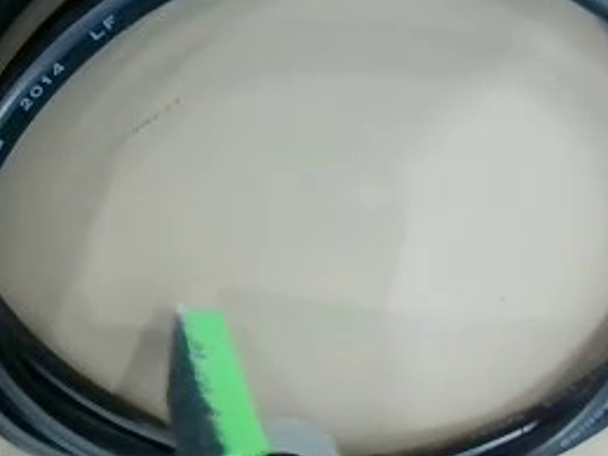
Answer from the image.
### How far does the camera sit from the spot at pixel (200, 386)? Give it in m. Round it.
0.12 metres

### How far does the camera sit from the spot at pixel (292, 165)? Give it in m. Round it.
0.15 metres

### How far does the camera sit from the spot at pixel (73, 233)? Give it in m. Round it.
0.15 metres

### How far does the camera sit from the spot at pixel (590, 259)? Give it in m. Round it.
0.15 metres

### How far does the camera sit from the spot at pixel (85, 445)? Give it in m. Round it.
0.15 metres

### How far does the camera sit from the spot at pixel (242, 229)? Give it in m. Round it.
0.16 metres

